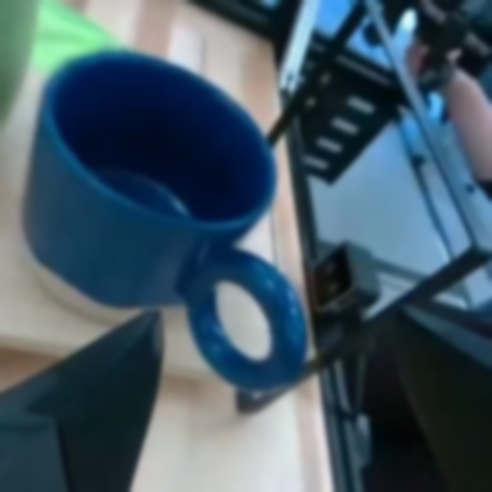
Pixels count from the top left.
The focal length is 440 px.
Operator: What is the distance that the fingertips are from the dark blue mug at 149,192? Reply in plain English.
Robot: That's about 6.7 inches.
